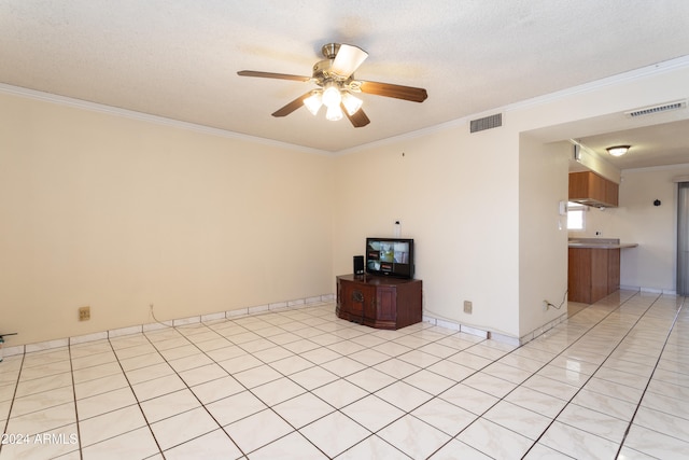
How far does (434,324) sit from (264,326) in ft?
6.97

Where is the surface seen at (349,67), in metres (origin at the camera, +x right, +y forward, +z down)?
(0.03, 2.14, -1.06)

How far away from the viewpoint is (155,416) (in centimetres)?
211

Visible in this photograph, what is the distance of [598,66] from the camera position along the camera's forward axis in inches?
101

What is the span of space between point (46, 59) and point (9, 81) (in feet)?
2.57

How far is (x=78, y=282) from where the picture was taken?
3428 millimetres

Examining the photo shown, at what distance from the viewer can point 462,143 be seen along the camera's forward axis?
12.6ft

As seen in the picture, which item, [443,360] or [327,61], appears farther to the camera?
[443,360]

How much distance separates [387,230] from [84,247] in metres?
3.60

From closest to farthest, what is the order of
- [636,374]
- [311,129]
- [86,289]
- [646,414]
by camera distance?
[646,414]
[636,374]
[86,289]
[311,129]

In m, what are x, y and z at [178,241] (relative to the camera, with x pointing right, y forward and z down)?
(-2.05, 4.07, 0.15)

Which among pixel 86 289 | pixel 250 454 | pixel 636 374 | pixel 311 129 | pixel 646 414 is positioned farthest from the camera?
pixel 311 129

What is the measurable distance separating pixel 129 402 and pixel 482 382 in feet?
8.49

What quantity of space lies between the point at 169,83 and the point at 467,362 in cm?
368

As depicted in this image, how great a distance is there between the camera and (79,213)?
343 centimetres

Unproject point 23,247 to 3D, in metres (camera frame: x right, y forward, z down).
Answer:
(-3.08, 3.16, 0.16)

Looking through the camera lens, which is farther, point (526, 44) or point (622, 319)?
point (622, 319)

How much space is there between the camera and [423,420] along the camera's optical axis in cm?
207

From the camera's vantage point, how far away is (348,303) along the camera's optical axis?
170 inches

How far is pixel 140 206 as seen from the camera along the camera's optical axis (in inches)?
149

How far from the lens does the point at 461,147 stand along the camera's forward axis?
3861 mm

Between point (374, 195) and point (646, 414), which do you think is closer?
point (646, 414)

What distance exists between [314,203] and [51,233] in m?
3.29
